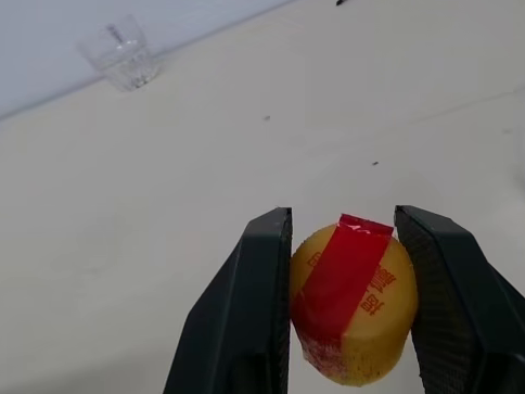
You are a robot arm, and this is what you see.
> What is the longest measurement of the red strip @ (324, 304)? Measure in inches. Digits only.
1.1
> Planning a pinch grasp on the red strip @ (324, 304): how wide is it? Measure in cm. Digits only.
1.0
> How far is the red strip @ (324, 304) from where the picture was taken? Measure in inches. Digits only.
3.0
